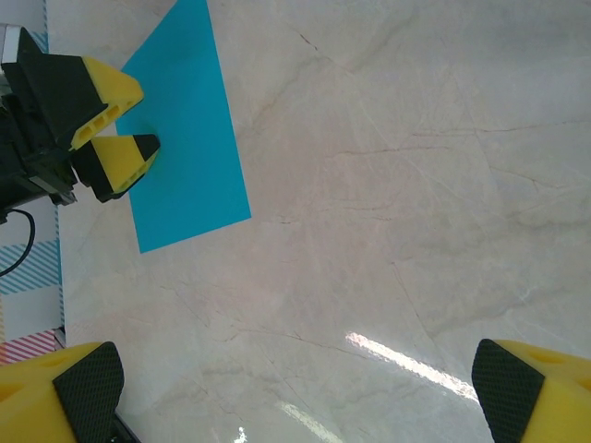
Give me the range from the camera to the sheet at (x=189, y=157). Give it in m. Its depth is about 0.315 m.
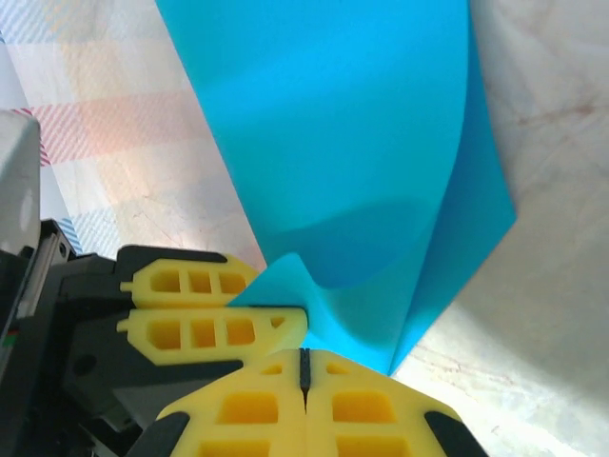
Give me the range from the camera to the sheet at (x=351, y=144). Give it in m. Its depth is about 0.100 m.
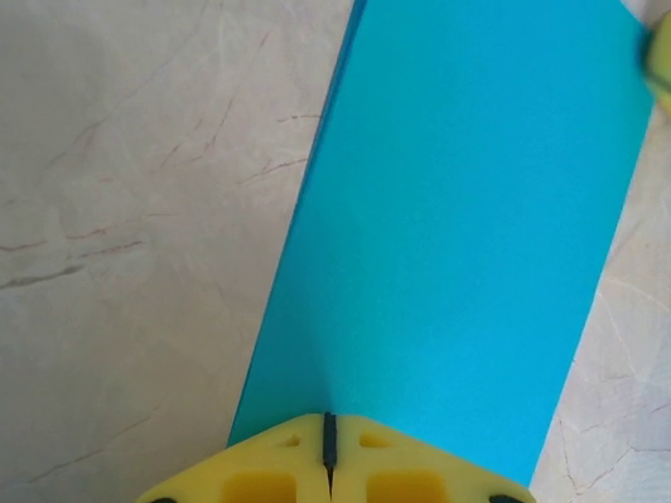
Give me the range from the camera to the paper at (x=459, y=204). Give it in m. Its depth is about 0.098 m.
